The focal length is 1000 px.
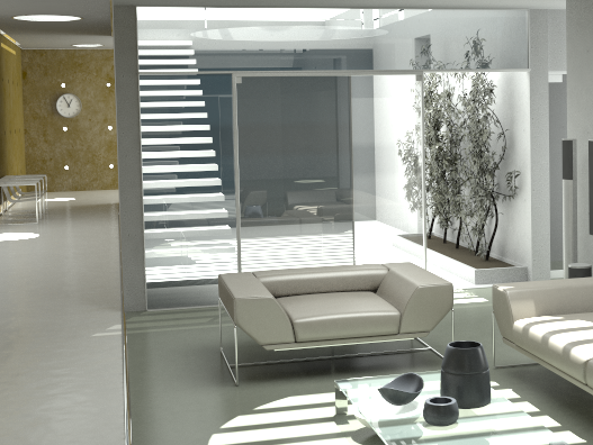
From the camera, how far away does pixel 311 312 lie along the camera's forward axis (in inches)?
261

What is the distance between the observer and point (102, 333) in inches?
325

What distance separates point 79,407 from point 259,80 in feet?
12.5

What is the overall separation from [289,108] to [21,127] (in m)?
15.0

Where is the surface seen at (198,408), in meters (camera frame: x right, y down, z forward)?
(-0.57, 1.10, 6.06)

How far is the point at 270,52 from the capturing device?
29.7 ft

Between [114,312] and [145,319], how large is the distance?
476mm

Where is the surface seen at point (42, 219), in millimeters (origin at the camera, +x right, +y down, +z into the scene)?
(-4278, -64, 17404)

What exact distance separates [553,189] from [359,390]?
502 cm

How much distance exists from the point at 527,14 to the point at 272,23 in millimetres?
2491

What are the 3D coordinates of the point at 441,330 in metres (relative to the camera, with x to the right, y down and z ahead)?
(1.14, 0.85, 7.83)

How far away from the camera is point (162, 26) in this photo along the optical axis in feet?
29.1

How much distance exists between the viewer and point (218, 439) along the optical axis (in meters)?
5.47

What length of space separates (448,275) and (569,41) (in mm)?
2906

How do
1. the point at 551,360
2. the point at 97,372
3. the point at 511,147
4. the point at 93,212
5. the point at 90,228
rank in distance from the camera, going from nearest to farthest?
the point at 551,360 → the point at 97,372 → the point at 511,147 → the point at 90,228 → the point at 93,212

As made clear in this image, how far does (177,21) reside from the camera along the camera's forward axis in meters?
8.89

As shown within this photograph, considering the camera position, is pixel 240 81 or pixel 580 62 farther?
pixel 240 81

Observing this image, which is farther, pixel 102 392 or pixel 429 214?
pixel 429 214

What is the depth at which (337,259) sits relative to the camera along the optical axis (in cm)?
933

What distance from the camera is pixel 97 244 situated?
13.9m

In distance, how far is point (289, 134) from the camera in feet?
29.9

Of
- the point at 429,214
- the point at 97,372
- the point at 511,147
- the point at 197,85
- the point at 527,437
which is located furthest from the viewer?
the point at 429,214
